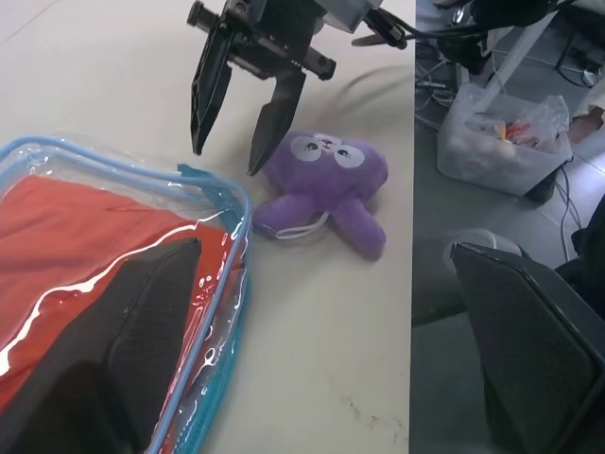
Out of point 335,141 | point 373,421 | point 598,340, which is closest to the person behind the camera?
point 598,340

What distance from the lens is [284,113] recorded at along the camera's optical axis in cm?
24.0

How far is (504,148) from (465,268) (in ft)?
3.72

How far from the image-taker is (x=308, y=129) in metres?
0.34

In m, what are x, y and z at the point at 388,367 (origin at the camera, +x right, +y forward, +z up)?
(0.055, 0.235, -0.088)

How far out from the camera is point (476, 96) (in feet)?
3.73

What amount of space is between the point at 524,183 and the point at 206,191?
1.16 m

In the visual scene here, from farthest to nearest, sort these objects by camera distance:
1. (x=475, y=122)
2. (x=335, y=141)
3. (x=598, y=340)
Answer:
(x=475, y=122) → (x=335, y=141) → (x=598, y=340)

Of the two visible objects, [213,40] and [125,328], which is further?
[213,40]

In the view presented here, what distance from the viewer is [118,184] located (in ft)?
0.91

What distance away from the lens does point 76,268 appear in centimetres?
22.4

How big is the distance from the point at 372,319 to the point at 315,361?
1.96 inches

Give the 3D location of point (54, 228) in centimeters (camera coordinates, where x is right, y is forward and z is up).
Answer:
(-16.2, 24.1, 0.1)

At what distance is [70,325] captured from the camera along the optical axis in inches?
2.44

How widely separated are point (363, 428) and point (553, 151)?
117.3cm

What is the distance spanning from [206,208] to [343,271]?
0.358 ft

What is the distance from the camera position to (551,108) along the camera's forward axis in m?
1.10

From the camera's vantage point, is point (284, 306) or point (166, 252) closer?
point (166, 252)

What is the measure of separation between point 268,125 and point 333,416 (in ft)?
0.60

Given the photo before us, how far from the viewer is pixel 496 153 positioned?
1.08 m

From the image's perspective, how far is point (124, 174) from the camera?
0.934 feet

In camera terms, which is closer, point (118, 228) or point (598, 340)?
point (598, 340)

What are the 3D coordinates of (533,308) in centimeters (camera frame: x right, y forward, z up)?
(4.4, 6.9, -1.5)
